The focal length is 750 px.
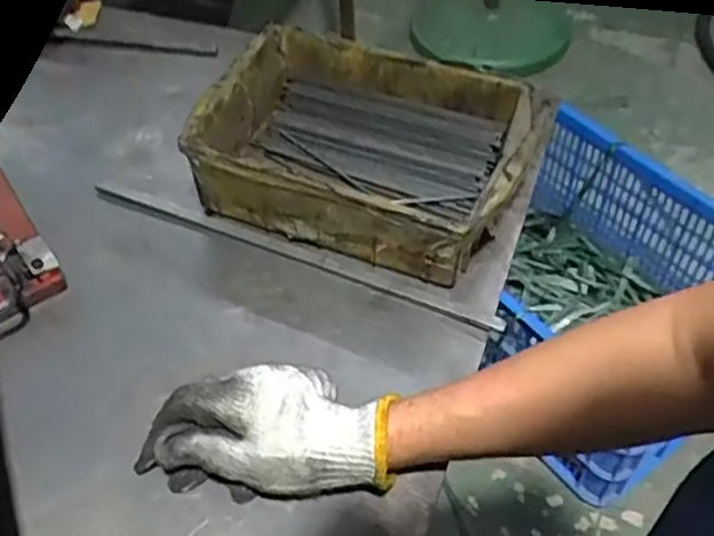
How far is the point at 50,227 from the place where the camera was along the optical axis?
61.2cm

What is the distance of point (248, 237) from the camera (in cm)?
59.8

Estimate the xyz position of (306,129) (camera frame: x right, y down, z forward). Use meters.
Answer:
(-0.045, -0.122, 0.659)

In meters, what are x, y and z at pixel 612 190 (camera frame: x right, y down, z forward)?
(0.449, -0.136, 1.312)

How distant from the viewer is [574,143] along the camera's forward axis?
1.321 meters

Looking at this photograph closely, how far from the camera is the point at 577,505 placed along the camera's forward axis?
3.704 feet

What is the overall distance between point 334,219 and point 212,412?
0.186m

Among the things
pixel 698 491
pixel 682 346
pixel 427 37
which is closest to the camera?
pixel 698 491

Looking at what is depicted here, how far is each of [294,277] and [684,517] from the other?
1.120ft

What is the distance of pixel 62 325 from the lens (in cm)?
55.5

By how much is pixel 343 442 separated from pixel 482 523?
0.770 metres

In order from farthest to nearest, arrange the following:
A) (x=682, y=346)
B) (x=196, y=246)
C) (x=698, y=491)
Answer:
(x=196, y=246)
(x=682, y=346)
(x=698, y=491)

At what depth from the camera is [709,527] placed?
0.274m

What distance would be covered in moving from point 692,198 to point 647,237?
5.20 inches

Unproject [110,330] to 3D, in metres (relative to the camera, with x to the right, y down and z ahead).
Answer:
(-0.182, 0.046, 0.553)

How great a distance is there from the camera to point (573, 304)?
1.233 m

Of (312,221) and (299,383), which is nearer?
(299,383)

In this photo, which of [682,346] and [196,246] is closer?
[682,346]

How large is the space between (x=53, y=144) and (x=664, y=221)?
0.932m

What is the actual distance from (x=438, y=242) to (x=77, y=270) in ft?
0.926

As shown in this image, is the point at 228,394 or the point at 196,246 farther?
the point at 196,246

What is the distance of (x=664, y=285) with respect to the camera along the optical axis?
4.243 feet

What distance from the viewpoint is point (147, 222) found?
2.012 ft
